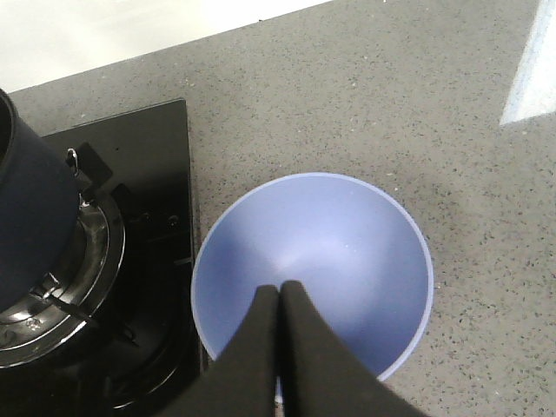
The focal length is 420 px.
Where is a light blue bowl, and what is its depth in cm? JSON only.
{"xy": [328, 232], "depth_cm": 33.5}
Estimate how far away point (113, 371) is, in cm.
32.8
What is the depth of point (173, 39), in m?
0.539
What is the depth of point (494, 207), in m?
0.343
